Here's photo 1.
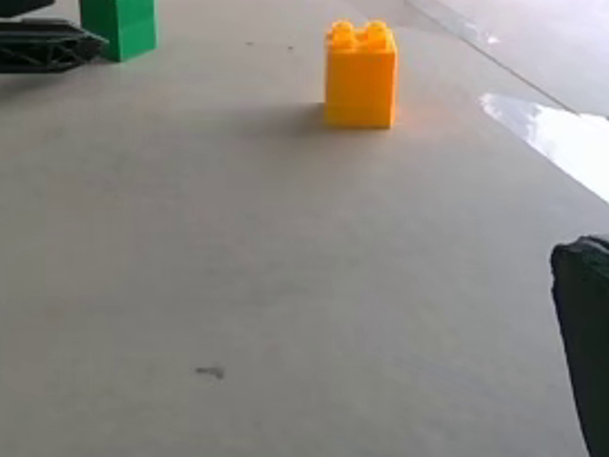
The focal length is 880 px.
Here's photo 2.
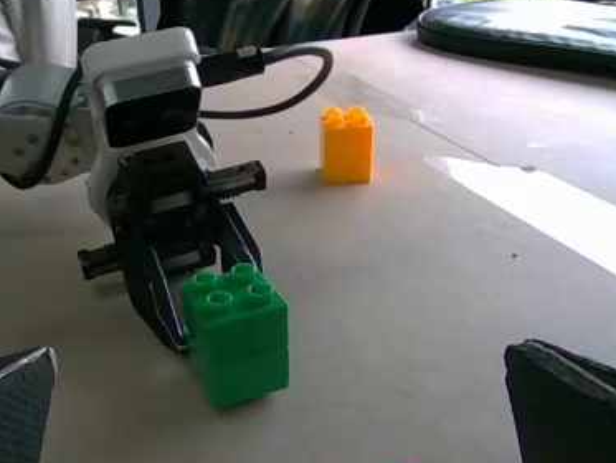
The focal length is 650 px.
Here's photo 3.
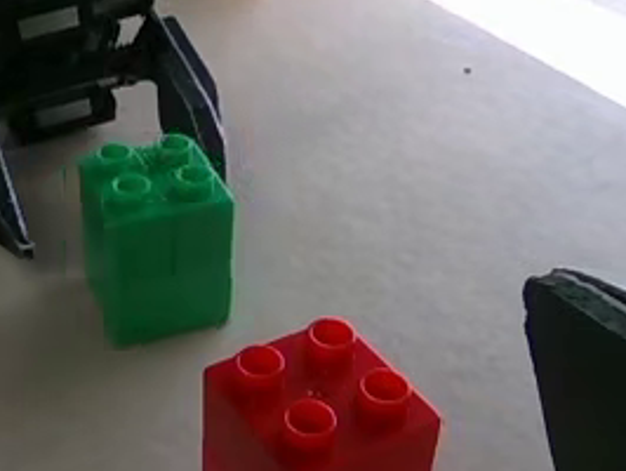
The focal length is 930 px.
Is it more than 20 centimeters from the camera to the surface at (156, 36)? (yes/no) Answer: Yes
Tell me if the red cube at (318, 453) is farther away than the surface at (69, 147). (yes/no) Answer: No
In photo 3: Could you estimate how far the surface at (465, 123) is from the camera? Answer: Estimated at 32.6 centimeters.
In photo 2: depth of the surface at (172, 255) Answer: I'd say 30.2 centimeters.
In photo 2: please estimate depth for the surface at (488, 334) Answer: Depth: 27.8 centimeters.
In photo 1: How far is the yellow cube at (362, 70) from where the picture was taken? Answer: I'd say 39.6 centimeters.
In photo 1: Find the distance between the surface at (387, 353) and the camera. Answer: About 27.2 centimeters from the camera.
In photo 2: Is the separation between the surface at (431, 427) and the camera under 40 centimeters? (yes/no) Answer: Yes
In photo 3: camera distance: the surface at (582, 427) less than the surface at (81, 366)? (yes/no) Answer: Yes
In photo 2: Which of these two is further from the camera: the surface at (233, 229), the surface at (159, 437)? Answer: The surface at (233, 229) is the farther one.
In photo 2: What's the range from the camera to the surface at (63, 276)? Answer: It's 32.3 centimeters away.
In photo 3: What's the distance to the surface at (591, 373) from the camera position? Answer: It's about 9.2 centimeters away.
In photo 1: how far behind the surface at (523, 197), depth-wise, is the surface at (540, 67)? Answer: By about 12.9 centimeters.
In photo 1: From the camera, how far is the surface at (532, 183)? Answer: I'd say 36.7 centimeters.
